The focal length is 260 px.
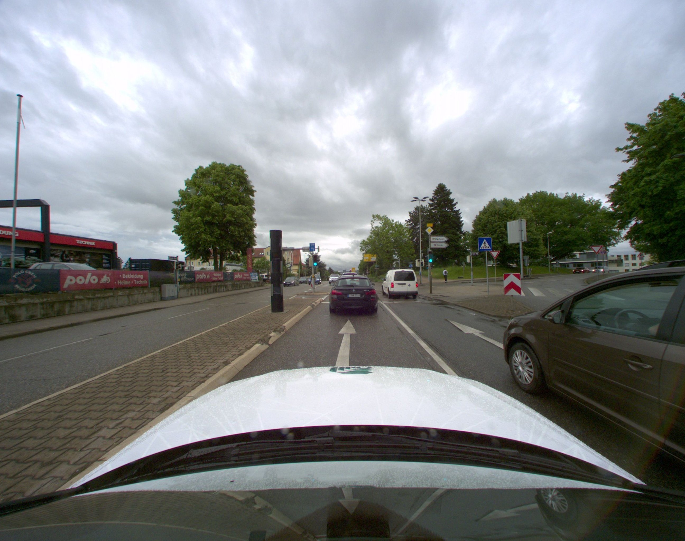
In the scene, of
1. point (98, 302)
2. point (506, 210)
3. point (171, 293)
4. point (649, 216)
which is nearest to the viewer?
point (98, 302)

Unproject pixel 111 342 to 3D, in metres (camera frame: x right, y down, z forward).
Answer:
(-5.75, 1.78, 6.26)

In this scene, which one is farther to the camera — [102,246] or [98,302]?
[102,246]

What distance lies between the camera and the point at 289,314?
8892 millimetres

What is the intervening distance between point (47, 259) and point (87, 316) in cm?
2265

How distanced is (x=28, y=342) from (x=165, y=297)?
11065mm

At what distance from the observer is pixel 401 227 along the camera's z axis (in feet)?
162

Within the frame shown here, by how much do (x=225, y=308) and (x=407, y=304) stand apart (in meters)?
8.69

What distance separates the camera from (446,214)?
53944mm

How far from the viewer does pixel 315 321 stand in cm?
821

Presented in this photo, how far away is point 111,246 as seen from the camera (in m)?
31.8

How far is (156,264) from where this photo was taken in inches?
1207

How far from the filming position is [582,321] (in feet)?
8.63

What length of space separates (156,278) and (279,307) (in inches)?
501

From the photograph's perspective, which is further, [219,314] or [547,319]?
[219,314]

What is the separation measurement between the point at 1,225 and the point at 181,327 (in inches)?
1116

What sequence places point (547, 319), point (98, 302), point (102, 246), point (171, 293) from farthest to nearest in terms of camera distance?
point (102, 246) > point (171, 293) > point (98, 302) > point (547, 319)

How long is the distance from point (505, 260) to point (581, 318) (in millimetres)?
56020

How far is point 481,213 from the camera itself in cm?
5221

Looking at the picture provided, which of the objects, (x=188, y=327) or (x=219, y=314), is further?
(x=219, y=314)

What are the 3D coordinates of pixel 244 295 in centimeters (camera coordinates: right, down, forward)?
(-862, 219, 2145)

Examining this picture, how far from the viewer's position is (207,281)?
23.5m

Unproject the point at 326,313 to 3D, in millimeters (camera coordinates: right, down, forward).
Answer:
(-797, 1669, 9722)
